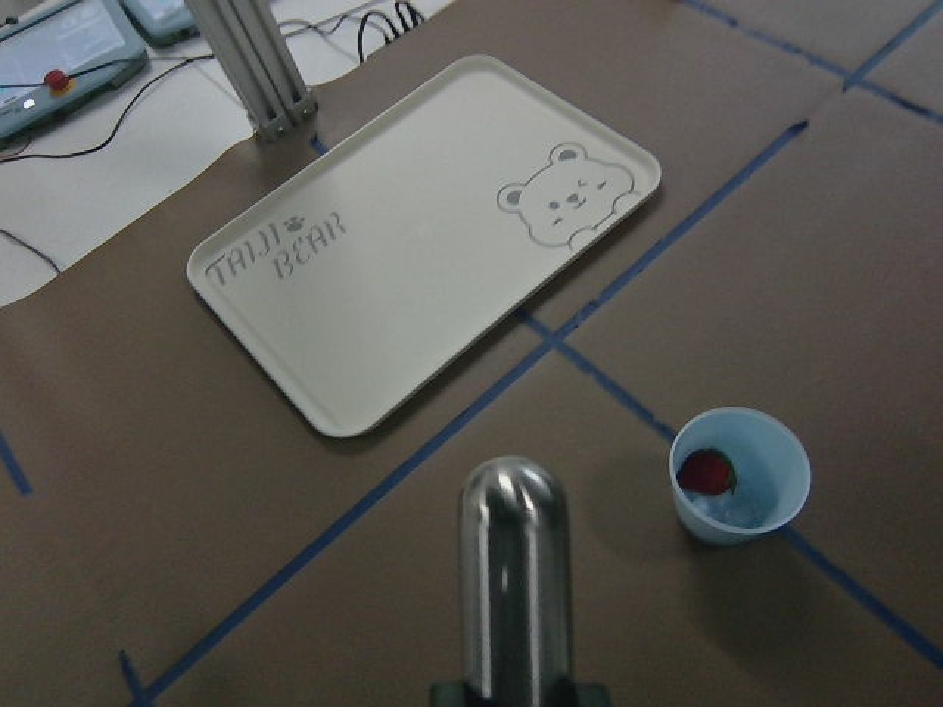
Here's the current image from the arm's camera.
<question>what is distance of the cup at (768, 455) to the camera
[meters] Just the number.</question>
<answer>0.439</answer>
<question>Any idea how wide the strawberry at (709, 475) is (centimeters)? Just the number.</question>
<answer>3.8</answer>
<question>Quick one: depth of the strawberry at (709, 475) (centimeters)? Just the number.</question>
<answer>45.9</answer>
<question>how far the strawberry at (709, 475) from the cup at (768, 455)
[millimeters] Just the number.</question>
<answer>40</answer>
